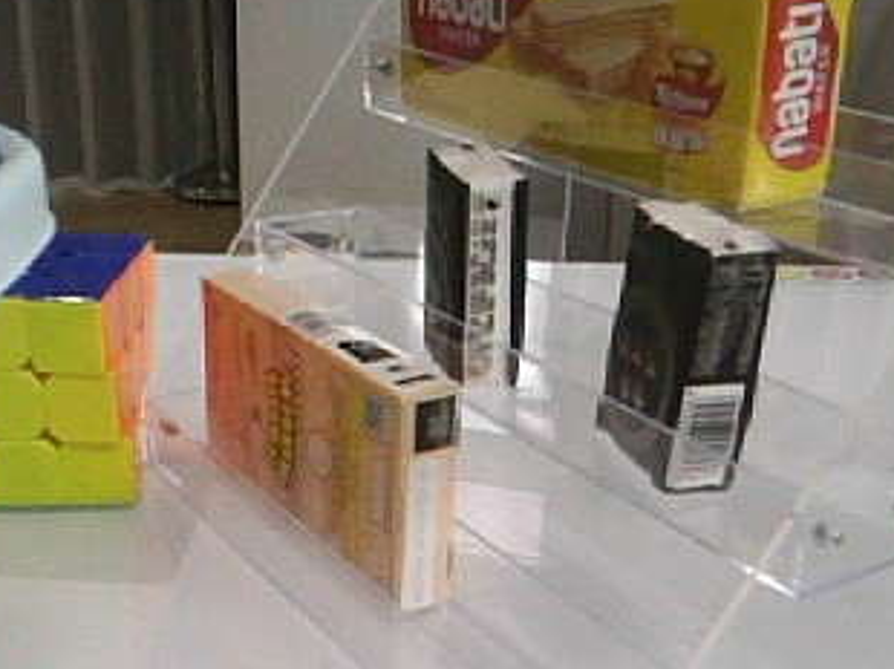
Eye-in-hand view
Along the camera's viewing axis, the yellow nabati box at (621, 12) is 46.3 cm out.
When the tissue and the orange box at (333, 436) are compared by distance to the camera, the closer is the tissue.
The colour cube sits 55.1 cm from the camera.
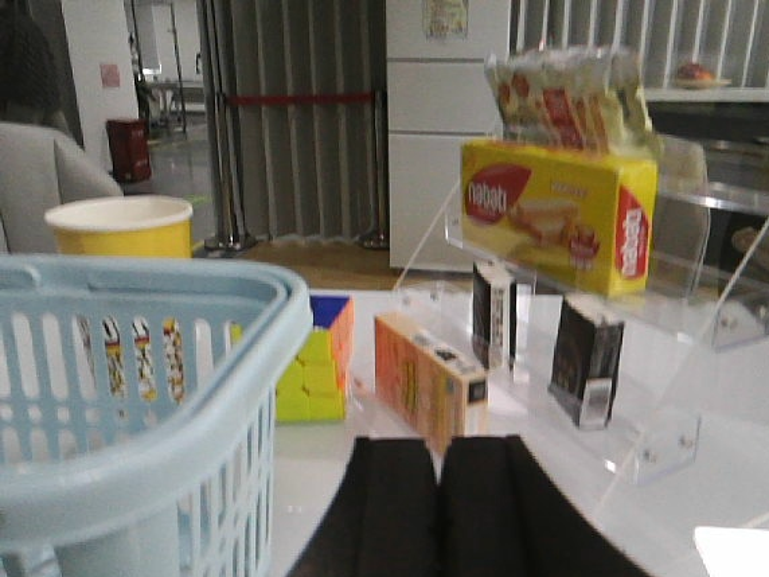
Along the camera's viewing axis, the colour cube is 57.6 cm out.
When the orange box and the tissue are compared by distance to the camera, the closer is the tissue.
